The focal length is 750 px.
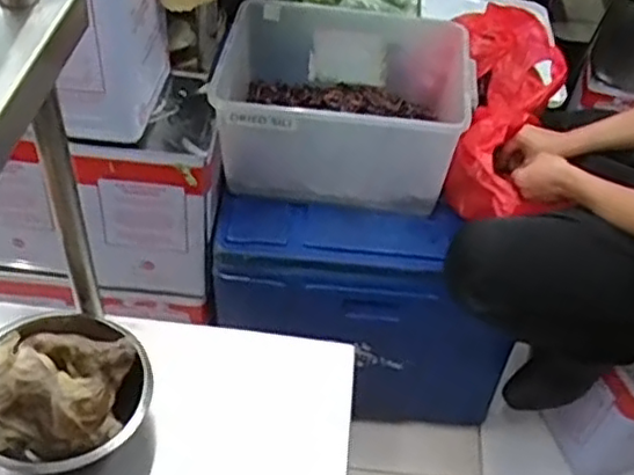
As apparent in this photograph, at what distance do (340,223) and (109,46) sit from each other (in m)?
0.51

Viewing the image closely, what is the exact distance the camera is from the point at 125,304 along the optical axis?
153.7 cm

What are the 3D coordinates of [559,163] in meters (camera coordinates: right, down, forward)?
(0.415, -0.127, 1.285)

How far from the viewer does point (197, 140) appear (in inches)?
49.50

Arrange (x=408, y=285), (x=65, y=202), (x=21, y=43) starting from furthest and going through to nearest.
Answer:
(x=408, y=285)
(x=65, y=202)
(x=21, y=43)

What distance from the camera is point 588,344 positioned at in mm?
1414

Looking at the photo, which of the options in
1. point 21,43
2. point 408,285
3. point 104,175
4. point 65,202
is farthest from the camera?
point 408,285

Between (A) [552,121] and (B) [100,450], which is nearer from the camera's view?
(B) [100,450]

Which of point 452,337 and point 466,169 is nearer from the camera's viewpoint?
point 466,169

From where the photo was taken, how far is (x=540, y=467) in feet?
5.57

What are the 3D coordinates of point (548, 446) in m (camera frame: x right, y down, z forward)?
(0.519, 0.468, 1.711)

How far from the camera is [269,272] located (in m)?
1.38

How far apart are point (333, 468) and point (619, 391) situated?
3.037 ft

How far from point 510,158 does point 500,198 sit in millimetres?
223

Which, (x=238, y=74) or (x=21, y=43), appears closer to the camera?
(x=21, y=43)

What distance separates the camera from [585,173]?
1245mm

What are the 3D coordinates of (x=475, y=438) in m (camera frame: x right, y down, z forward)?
(0.361, 0.457, 1.734)

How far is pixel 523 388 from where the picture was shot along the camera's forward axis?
1.55m

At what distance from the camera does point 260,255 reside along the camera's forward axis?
4.460 ft

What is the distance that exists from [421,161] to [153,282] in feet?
1.86

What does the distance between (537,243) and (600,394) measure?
0.63m

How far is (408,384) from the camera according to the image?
1.61m

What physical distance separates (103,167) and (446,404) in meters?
0.94
